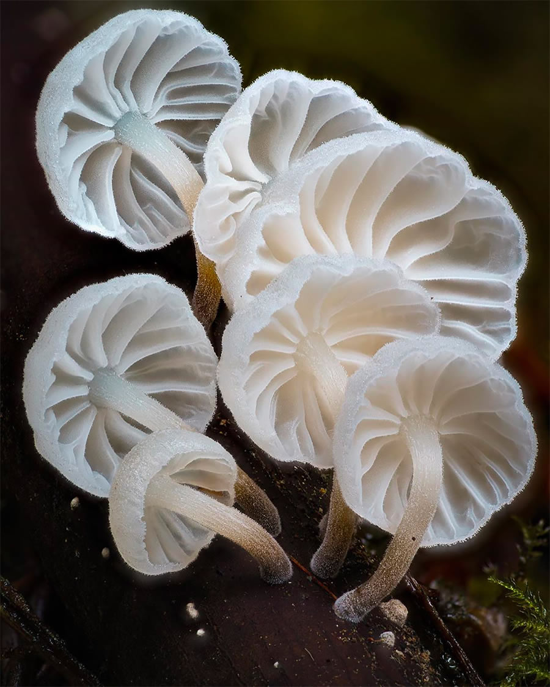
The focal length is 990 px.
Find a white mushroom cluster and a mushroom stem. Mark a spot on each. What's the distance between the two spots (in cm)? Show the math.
White mushroom cluster: pixel (304, 303), depth: about 3.6 cm
Mushroom stem: pixel (333, 400), depth: about 3.7 cm
Difference across the image: about 0.4 cm
Depth difference = 3.7 - 3.6 = 0.1 cm
Total distance = sqrt(difference across the image^2 + depth difference^2) = sqrt(0.4^2 + 0.1^2) = 0.4 cm
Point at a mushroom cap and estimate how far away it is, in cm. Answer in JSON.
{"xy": [394, 227], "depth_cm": 4.0}
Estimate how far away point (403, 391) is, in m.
0.036
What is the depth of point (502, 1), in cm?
4.1
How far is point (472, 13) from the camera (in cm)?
4.1
